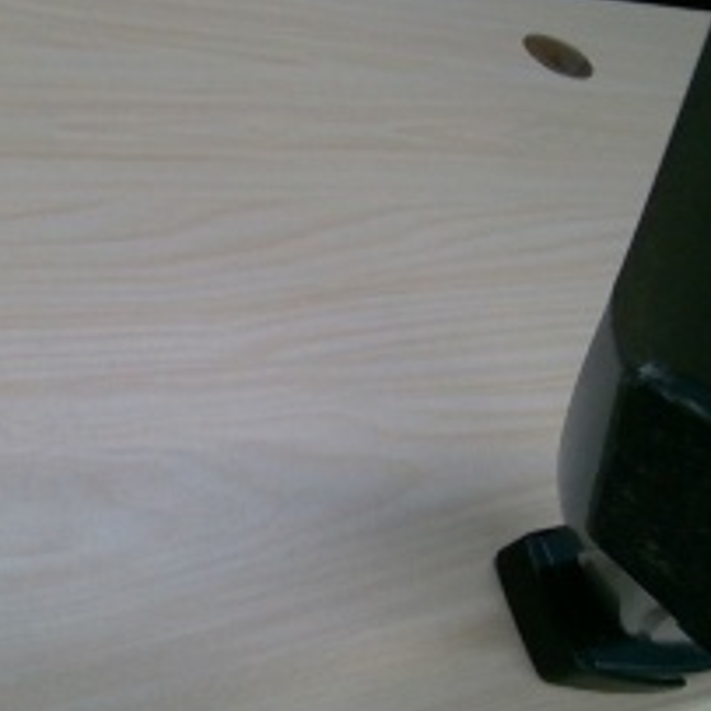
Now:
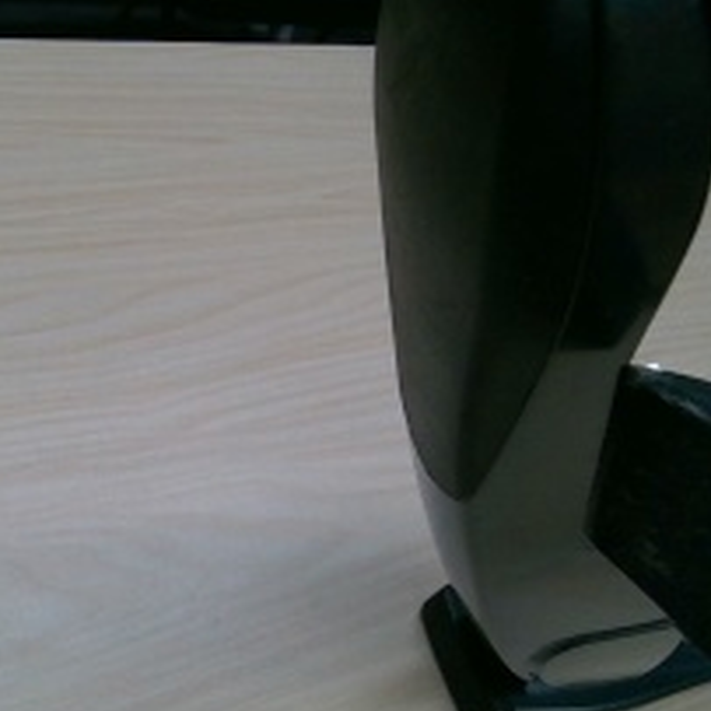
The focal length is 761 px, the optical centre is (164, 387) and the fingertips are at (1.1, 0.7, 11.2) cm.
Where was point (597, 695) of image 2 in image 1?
[668, 655]
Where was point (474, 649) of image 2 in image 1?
[562, 598]
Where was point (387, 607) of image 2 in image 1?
[462, 552]
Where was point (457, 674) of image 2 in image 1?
[532, 624]
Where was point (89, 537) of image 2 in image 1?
[164, 457]
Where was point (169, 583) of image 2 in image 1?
[245, 509]
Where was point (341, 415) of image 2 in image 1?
[417, 354]
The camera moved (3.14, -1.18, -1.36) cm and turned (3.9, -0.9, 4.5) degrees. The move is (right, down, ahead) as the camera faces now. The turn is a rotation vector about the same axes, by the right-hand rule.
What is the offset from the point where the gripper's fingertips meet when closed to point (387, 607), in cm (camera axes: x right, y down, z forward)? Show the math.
Match in image 1: (462, 552)
Lens distortion: small
Without the rotation = (462, 552) rotated by (-3.9, 0.9, -4.5) degrees = (495, 583)
Parallax in x = 495 − 387 = 108 px
Pixels from centre = 495 − 164 = 331 px
Depth = (focal length × move right − pixels from centre × move ahead) / parallax = (761 × 3.14 − 331 × (-1.36)) / 108 = (2389.54 − (-450.16)) / 108 = 2839.7 / 108 = 26.3 cm
Right of the camera = (x − centre x) × depth / focal length = (387 − 164) × 26.3 / 761 = 7.7 cm
Down from the camera = (y − centre y) × depth / focal length = (607 − 387) × 26.3 / 761 = 7.6 cm
Offset = (right, down, depth) − fingertips = (7.7, 7.6, 26.3) − (1.1, 0.7, 11.2) = (6.6, 6.9, 15.1) cm
Between the fingers? no
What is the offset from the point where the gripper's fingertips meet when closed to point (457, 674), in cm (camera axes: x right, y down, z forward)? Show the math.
Match in image 1: (532, 624)
Lens distortion: small
Without the rotation = (532, 624) rotated by (-3.9, 0.9, -4.5) degrees = (576, 653)
Parallax in x = 576 − 457 = 119 px
Pixels from centre = 576 − 164 = 412 px
Depth = (focal length × move right − pixels from centre × move ahead) / parallax = (761 × 3.14 − 412 × (-1.36)) / 119 = (2389.54 − (-560.32)) / 119 = 2949.86 / 119 = 24.8 cm
Right of the camera = (x − centre x) × depth / focal length = (457 − 164) × 24.8 / 761 = 9.5 cm
Down from the camera = (y − centre y) × depth / focal length = (674 − 387) × 24.8 / 761 = 9.4 cm
Offset = (right, down, depth) − fingertips = (9.5, 9.4, 24.8) − (1.1, 0.7, 11.2) = (8.4, 8.7, 13.6) cm
Between the fingers? no
